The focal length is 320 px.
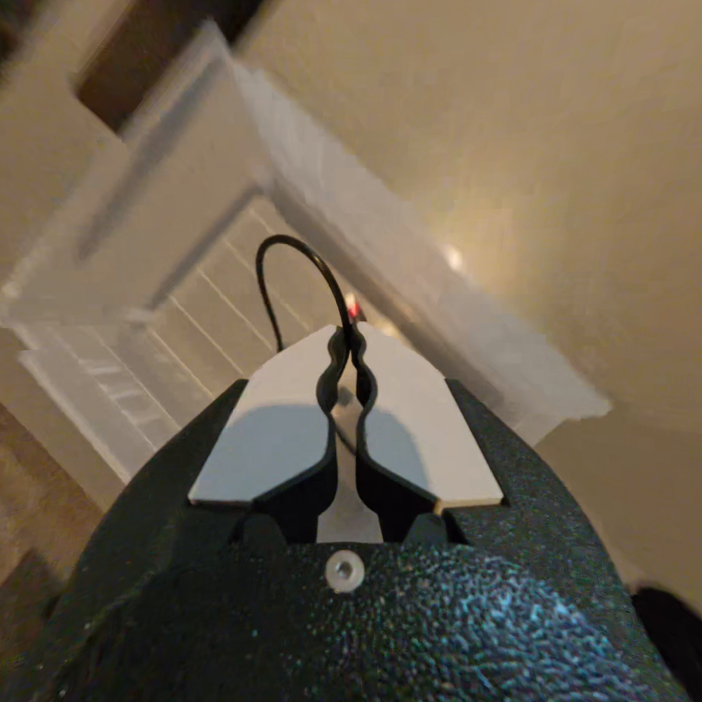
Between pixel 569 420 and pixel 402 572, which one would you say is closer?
pixel 402 572

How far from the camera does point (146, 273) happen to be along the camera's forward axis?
0.276 meters

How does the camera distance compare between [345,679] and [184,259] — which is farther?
[184,259]

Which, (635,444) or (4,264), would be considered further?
(4,264)

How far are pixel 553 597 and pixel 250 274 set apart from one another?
0.915ft

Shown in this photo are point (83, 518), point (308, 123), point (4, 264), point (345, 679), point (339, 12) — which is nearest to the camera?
point (345, 679)

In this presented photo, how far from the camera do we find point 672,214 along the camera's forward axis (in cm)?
23.7

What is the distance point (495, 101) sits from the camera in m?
0.252

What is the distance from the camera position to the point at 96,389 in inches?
8.09

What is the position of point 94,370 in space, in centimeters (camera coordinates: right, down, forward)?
(-17.5, 1.3, 21.5)

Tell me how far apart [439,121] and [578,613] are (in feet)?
1.008

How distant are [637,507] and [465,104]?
0.336 m

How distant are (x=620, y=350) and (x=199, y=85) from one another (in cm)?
32.8

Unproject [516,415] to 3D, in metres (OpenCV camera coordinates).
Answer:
(0.129, 0.050, 0.250)

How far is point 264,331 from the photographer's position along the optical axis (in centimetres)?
27.5

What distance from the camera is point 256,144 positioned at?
27.6 centimetres

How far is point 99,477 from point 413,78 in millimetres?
444

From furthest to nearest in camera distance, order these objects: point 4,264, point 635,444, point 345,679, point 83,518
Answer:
point 83,518 → point 4,264 → point 635,444 → point 345,679

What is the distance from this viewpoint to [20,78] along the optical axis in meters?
0.305

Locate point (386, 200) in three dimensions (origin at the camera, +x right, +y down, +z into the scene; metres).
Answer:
(0.018, -0.077, 0.164)

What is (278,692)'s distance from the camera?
3.8cm

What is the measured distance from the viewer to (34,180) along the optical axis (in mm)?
304

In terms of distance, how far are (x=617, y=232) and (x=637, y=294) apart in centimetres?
4.9
